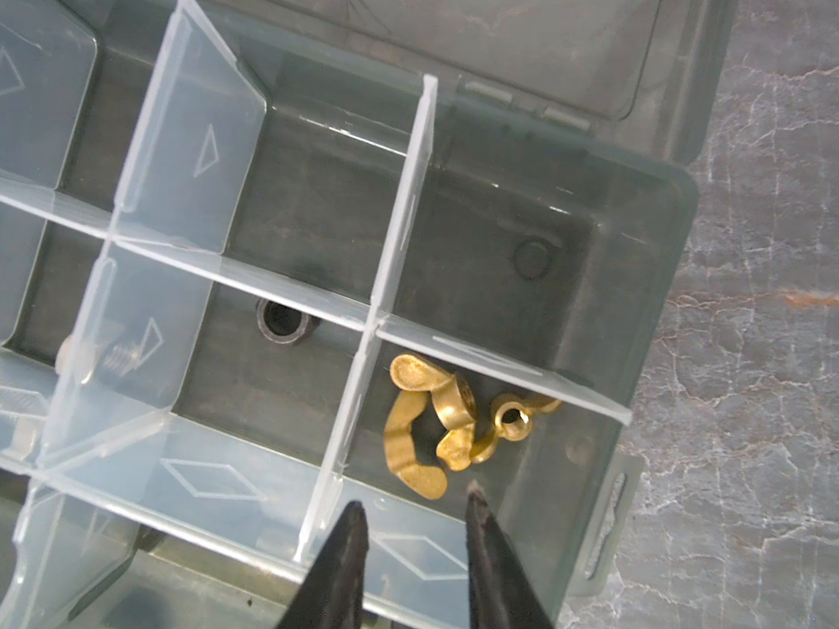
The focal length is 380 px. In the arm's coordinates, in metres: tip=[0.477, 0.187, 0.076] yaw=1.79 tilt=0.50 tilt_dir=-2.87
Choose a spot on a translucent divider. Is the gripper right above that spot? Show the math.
Translucent divider: at (333, 454)
Going straight down, the gripper lands at: (421, 458)
Gap right in the image ≈ -0.024 m
Gap up in the image ≈ 0.017 m
Image right, in the arm's axes = (cos(yaw), sin(yaw)) = (cos(1.79), sin(1.79)) = (-0.217, 0.976)
Image up, in the arm's axes = (-sin(yaw), cos(yaw)) = (-0.976, -0.217)
Move = gap right × image right + gap up × image up = -0.024 × (-0.217, 0.976) + 0.017 × (-0.976, -0.217) = (-0.011, -0.027) m
New position = tip + move = (0.477, 0.187) + (-0.011, -0.027) = (0.466, 0.160) m
Distance to move = √((-0.011)² + (-0.027)²) = 0.029 m
Lined up (within 0.02 m)? 0.029 ≥ 0.02, so no
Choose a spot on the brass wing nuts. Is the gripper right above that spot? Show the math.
Brass wing nuts: at (455, 407)
Going straight down, the gripper lands at: (421, 458)
Gap right in the image ≈ 0.013 m
Gap up in the image ≈ 0.021 m
Image right, in the arm's axes = (cos(yaw), sin(yaw)) = (cos(1.79), sin(1.79)) = (-0.217, 0.976)
Image up, in the arm's axes = (-sin(yaw), cos(yaw)) = (-0.976, -0.217)
Move = gap right × image right + gap up × image up = 0.013 × (-0.217, 0.976) + 0.021 × (-0.976, -0.217) = (-0.023, 0.008) m
New position = tip + move = (0.477, 0.187) + (-0.023, 0.008) = (0.454, 0.195) m
Distance to move = √((-0.023)² + 0.008²) = 0.024 m
Lined up (within 0.02 m)? 0.024 ≥ 0.02, so no
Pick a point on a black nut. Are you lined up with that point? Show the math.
Black nut: at (277, 323)
Going straight down, the gripper lands at: (421, 458)
Gap right in the image ≈ -0.058 m
Gap up in the image ≈ 0.050 m
Image right, in the arm's axes = (cos(yaw), sin(yaw)) = (cos(1.79), sin(1.79)) = (-0.217, 0.976)
Image up, in the arm's axes = (-sin(yaw), cos(yaw)) = (-0.976, -0.217)
Move = gap right × image right + gap up × image up = -0.058 × (-0.217, 0.976) + 0.050 × (-0.976, -0.217) = (-0.036, -0.067) m
New position = tip + move = (0.477, 0.187) + (-0.036, -0.067) = (0.441, 0.120) m
Distance to move = √((-0.036)² + (-0.067)²) = 0.076 m
Lined up (within 0.02 m)? 0.076 ≥ 0.02, so no
